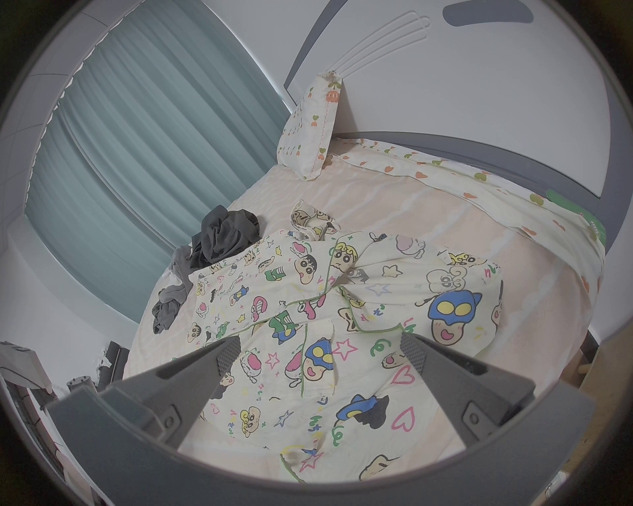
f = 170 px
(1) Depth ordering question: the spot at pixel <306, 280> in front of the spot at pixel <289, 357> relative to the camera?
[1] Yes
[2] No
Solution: 2
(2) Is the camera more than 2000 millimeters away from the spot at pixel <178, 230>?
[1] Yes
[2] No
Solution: 2
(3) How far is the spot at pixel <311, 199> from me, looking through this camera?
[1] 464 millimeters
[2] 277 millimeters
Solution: 1
